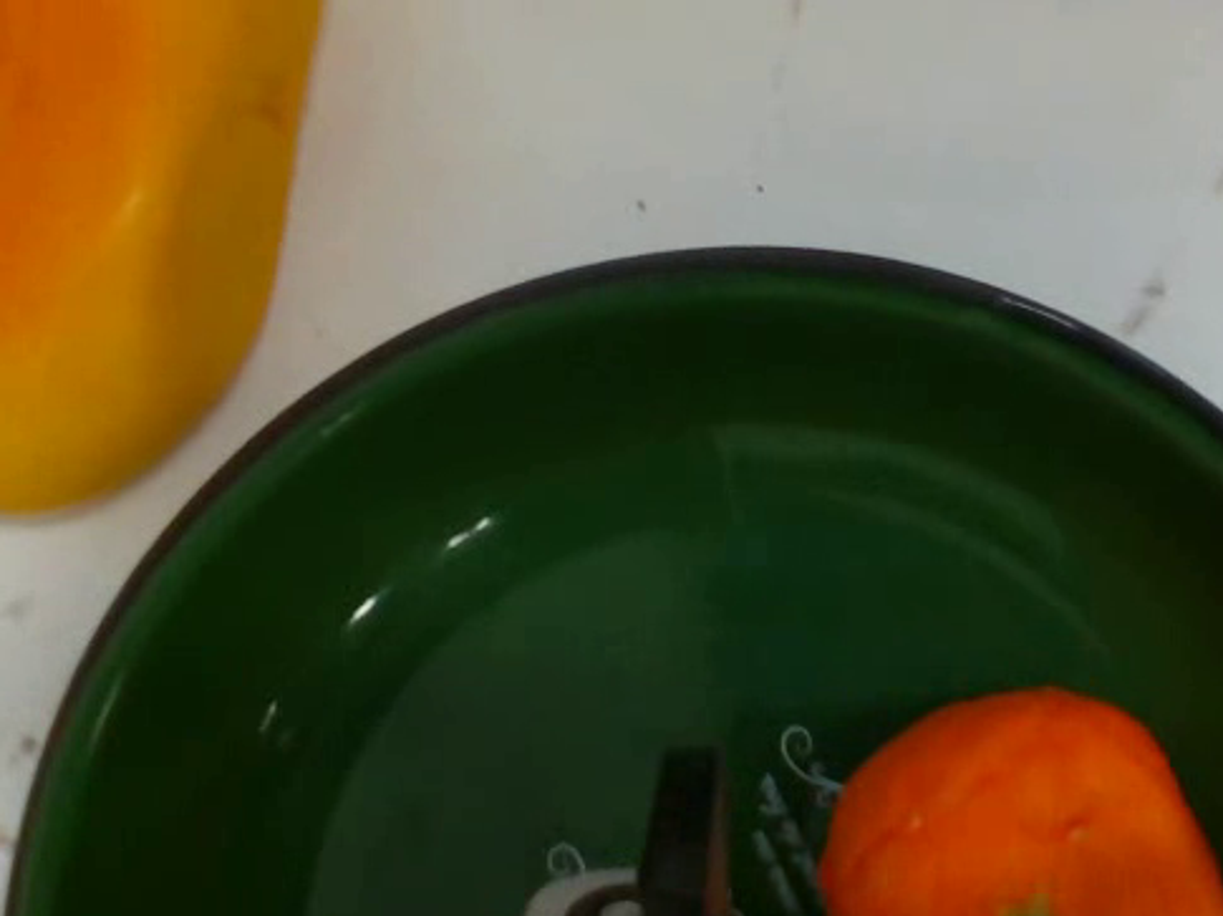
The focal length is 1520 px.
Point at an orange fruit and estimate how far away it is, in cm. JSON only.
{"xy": [1032, 861], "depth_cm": 21.2}
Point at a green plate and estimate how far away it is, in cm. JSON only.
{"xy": [382, 531], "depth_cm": 24.5}
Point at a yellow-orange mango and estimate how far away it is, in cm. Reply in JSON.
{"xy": [124, 228], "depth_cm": 22.4}
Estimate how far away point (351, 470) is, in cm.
23.6
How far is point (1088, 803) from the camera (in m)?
0.214
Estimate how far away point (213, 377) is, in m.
0.252
